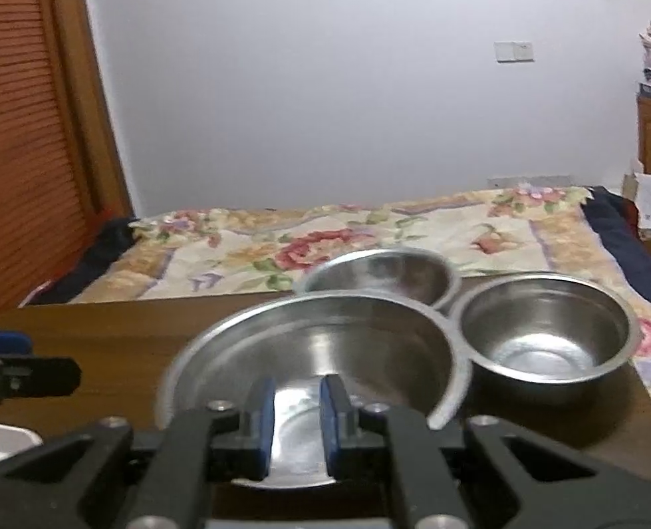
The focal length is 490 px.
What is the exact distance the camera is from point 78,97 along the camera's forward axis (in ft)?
4.290

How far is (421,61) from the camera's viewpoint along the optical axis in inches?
77.24

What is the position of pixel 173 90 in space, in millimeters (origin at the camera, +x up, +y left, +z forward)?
(837, 720, 2193)

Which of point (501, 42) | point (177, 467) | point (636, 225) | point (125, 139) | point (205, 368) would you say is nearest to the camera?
point (177, 467)

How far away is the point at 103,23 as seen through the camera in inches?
82.51

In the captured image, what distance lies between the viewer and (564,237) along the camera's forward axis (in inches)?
44.49

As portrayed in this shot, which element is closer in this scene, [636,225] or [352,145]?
[636,225]

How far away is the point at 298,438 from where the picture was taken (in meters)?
0.295

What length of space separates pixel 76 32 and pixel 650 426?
2533 mm

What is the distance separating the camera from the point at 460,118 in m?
2.033

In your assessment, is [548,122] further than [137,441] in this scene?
Yes

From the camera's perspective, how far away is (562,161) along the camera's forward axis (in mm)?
2013

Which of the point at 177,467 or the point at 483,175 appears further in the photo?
the point at 483,175

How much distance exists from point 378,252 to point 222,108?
1.959 m

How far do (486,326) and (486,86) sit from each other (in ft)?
6.210

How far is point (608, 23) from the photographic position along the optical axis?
5.621 feet

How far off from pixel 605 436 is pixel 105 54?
8.458ft

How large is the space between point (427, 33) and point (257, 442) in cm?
212.5

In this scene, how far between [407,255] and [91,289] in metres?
0.974

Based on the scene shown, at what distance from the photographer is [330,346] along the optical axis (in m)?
0.338

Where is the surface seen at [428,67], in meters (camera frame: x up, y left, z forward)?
(0.840, -0.446, 1.966)

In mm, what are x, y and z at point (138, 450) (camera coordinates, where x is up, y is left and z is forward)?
(-35, 35, 85)

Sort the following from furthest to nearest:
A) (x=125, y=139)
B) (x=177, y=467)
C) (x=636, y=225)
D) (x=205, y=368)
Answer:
(x=125, y=139)
(x=636, y=225)
(x=205, y=368)
(x=177, y=467)
